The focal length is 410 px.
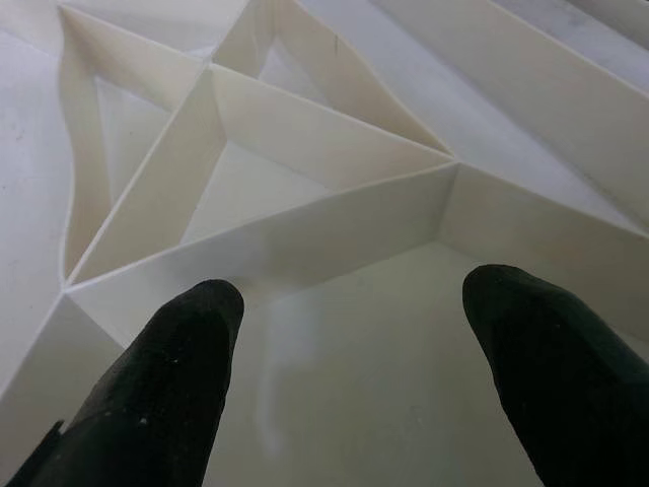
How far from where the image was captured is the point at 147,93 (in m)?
0.18

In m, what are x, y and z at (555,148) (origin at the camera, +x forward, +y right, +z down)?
(0.161, 0.089, -0.037)

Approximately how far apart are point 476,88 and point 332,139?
3.33 inches

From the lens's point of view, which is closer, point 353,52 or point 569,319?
point 569,319

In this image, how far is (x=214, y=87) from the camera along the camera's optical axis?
0.505 ft

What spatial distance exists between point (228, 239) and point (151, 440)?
59 mm

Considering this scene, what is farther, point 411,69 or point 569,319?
point 411,69

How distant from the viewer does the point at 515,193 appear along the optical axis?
4.80 inches

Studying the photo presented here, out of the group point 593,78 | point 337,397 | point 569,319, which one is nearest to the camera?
point 569,319

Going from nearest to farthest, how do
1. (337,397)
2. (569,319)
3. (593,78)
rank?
(569,319) → (337,397) → (593,78)

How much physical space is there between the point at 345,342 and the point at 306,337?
1.2 centimetres

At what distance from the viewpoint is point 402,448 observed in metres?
0.10

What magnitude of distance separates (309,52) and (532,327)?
0.17 m

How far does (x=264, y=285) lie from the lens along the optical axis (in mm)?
127

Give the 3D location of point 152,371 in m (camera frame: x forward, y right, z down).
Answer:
(0.062, -0.027, 0.019)

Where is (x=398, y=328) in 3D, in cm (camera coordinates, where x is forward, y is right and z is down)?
(12.4, 2.1, 2.5)

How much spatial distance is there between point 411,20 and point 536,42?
67 millimetres

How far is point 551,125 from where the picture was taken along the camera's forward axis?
163mm

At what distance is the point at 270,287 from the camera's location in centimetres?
12.9

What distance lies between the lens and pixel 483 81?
18.2 centimetres

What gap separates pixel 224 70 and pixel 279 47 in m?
0.07

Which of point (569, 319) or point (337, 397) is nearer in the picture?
point (569, 319)

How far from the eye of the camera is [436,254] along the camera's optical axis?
0.14 metres
